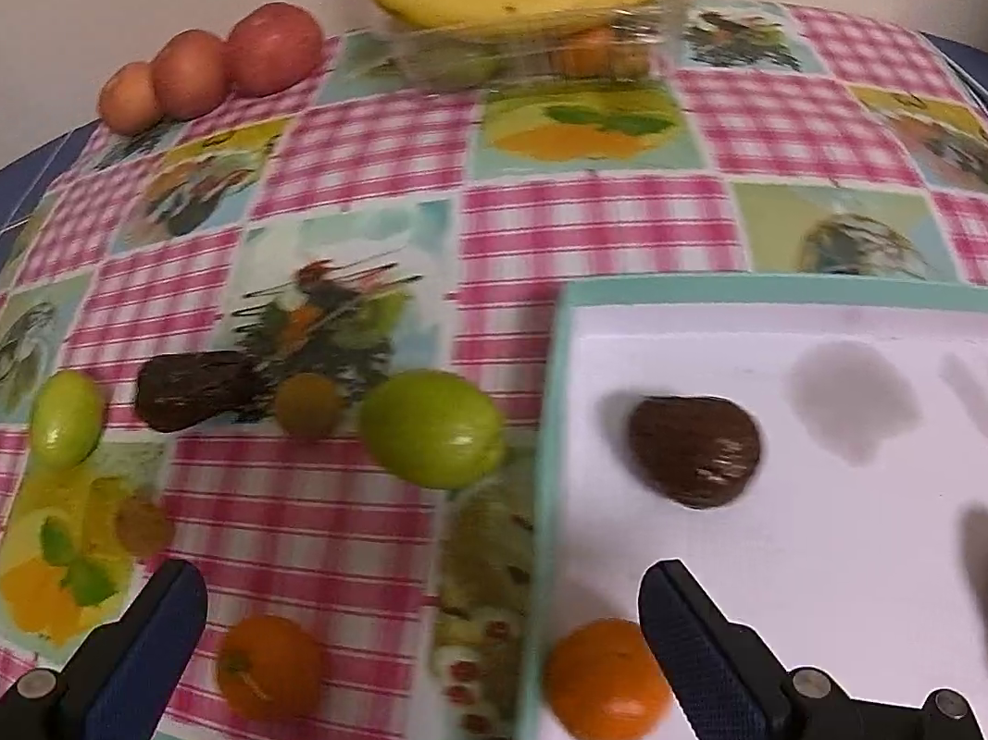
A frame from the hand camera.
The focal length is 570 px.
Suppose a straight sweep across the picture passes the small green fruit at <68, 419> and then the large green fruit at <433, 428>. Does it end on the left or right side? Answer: Right.
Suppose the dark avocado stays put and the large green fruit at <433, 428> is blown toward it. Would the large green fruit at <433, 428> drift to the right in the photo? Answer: No.
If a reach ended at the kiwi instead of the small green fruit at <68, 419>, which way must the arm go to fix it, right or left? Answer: Left.
